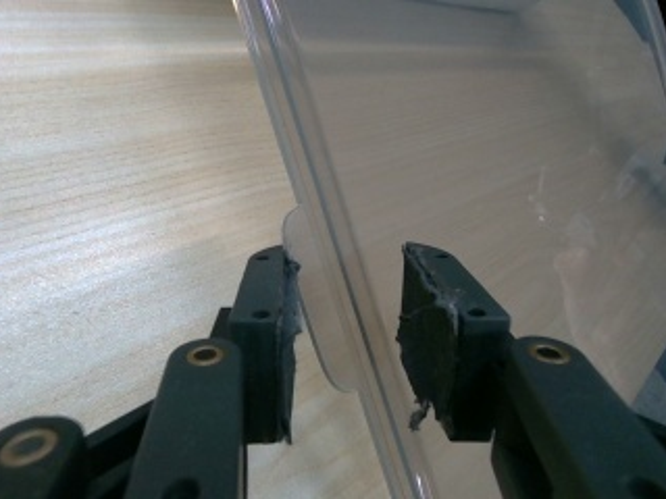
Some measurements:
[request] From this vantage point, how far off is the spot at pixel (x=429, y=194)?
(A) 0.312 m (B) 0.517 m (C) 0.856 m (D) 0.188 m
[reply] D
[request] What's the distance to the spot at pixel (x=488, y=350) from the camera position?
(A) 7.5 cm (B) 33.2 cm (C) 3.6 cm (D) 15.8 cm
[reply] A
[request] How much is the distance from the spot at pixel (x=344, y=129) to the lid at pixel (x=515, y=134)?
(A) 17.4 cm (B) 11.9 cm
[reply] B
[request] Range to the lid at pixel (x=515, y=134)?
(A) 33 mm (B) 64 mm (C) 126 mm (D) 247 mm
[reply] D
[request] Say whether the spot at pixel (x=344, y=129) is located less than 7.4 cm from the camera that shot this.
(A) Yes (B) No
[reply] B
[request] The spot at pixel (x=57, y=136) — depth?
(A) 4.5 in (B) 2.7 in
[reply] A
